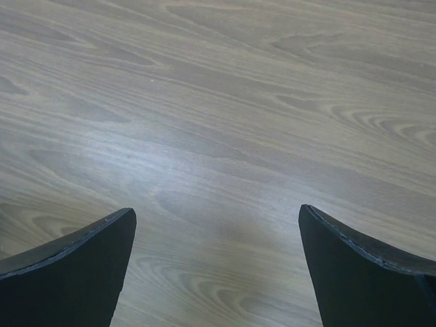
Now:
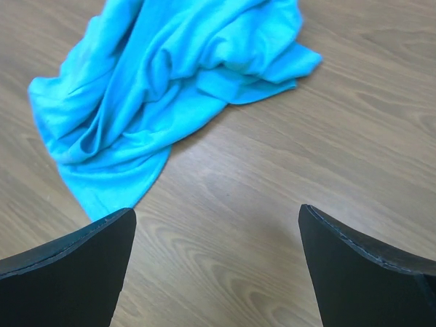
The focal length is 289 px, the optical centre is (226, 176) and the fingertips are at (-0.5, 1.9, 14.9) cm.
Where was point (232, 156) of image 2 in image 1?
[177, 171]
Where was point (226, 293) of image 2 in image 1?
[195, 297]
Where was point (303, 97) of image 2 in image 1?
[231, 106]
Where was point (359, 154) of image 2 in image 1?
[287, 149]
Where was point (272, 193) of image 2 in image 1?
[220, 198]
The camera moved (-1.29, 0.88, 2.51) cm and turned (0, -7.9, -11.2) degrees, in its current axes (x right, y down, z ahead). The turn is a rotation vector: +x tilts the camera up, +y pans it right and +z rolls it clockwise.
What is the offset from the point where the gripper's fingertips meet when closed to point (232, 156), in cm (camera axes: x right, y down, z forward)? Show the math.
Same point in image 1: (177, 171)
Lens distortion: small
With the camera's turn undone = (177, 171) rotated by (0, 7.9, 11.2) degrees = (219, 166)
Disparity in x = 219 - 232 = -13 px
Pixels from centre = 219 - 226 = -7 px
Depth = (focal length · move right - pixels from centre · move ahead) / disparity = (289 · (-1.29) - (-7) · 2.51) / (-13) = (-372.81 - (-17.57)) / (-13) = -355.24 / (-13) = 27.3 cm
Right of the camera = (x - centre x) · depth / focal length = (232 - 226) · 27.3 / 289 = 0.6 cm
Down from the camera = (y - centre y) · depth / focal length = (156 - 176) · 27.3 / 289 = -1.9 cm
From the fingertips = (right, down, depth) - fingertips = (0.6, -1.9, 27.3) - (-0.5, 1.9, 14.9) = (1.1, -3.8, 12.4) cm
Between the fingers? no
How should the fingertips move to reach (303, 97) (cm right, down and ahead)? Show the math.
Same point in image 1: (231, 106)
Lens distortion: small
With the camera's turn undone = (231, 106) rotated by (0, 7.9, 11.2) degrees = (285, 111)
Disparity in x = 285 - 303 = -18 px
Pixels from centre = 285 - 226 = 59 px
Depth = (focal length · move right - pixels from centre · move ahead) / disparity = (289 · (-1.29) - 59 · 2.51) / (-18) = (-372.81 - 148.09) / (-18) = -520.9 / (-18) = 28.9 cm
Right of the camera = (x - centre x) · depth / focal length = (303 - 226) · 28.9 / 289 = 7.7 cm
Down from the camera = (y - centre y) · depth / focal length = (97 - 176) · 28.9 / 289 = -7.9 cm
From the fingertips = (right, down, depth) - fingertips = (7.7, -7.9, 28.9) - (-0.5, 1.9, 14.9) = (8.2, -9.8, 14.0) cm
Between the fingers? no
